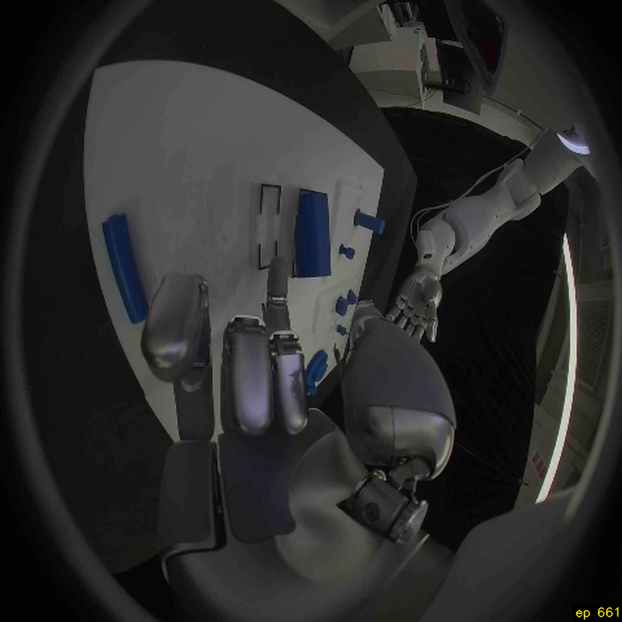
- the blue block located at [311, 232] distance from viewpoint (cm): 14.4
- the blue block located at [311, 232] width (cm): 3.0
